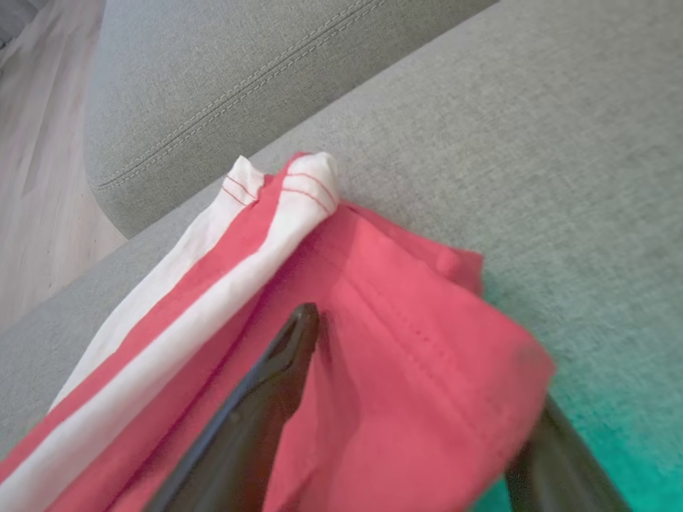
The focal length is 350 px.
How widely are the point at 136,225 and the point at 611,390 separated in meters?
0.384

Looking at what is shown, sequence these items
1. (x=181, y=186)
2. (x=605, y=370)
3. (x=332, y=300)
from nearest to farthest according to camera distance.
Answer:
1. (x=605, y=370)
2. (x=332, y=300)
3. (x=181, y=186)

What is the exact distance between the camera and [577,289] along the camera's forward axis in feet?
0.252

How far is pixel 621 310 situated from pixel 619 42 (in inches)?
3.35

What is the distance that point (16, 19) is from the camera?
2.672 metres

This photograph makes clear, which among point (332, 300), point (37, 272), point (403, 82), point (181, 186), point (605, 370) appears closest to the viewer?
point (605, 370)

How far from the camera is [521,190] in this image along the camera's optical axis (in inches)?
3.68

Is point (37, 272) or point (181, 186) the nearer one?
point (181, 186)

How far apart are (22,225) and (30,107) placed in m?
0.847

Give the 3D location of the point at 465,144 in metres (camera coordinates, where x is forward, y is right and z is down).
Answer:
(0.111, 0.040, -0.036)

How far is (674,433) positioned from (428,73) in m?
0.140

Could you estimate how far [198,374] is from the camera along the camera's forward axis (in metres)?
0.115

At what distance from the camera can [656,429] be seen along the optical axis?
0.061 meters

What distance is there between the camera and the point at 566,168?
90 millimetres

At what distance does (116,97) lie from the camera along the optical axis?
344 millimetres

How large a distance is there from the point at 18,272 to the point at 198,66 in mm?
1272

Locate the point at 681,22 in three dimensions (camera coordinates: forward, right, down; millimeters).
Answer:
(92, 98, -69)

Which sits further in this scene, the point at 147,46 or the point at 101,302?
the point at 147,46

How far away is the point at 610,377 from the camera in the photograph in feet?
0.221

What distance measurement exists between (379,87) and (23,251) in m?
1.480

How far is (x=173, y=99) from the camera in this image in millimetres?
309

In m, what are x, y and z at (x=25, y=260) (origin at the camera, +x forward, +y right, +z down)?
(1.183, -0.981, 0.017)

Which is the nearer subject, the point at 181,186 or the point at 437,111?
the point at 437,111
